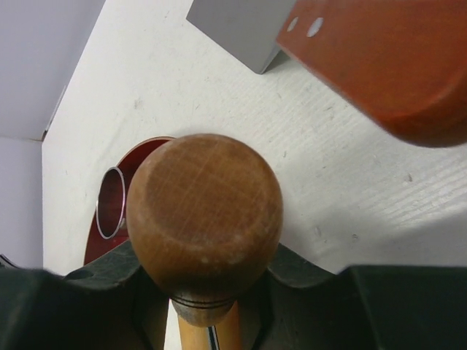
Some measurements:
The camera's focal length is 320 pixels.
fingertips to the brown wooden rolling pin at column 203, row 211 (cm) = 8.6
